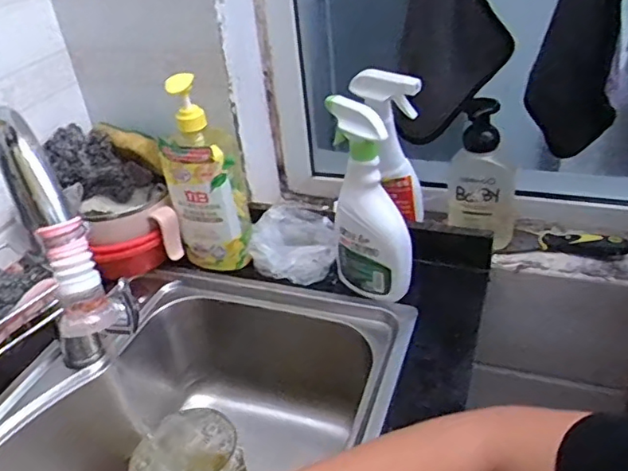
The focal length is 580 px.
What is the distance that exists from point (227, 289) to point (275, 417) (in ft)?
0.60

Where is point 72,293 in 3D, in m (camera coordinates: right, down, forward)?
(-0.176, 0.042, 0.420)

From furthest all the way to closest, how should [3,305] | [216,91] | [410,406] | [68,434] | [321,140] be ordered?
[321,140] → [216,91] → [68,434] → [410,406] → [3,305]

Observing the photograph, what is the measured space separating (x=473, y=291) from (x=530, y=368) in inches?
6.73

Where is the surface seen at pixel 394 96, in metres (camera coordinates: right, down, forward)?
(0.093, -0.160, 0.665)

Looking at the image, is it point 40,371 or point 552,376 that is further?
point 552,376

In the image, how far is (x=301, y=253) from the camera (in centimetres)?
80.7

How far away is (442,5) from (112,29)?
0.44 meters

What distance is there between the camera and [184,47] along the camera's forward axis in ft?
2.54

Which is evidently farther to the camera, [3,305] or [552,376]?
[552,376]

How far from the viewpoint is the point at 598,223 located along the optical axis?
815 mm

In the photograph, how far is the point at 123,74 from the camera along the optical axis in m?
0.83

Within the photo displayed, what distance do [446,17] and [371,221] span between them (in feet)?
0.88

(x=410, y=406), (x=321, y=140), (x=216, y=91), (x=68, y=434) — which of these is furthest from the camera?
(x=321, y=140)

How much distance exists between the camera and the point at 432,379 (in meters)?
0.62

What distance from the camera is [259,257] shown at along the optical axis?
0.80m

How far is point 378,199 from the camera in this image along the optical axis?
0.68 metres

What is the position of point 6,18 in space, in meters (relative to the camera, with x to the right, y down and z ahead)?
(-0.391, -0.276, 0.735)

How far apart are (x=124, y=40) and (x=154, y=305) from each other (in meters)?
0.37

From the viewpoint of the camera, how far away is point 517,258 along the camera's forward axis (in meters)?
0.79

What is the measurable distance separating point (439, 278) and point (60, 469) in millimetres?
538

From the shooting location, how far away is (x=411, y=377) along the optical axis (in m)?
0.62

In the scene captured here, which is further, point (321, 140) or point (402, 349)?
point (321, 140)
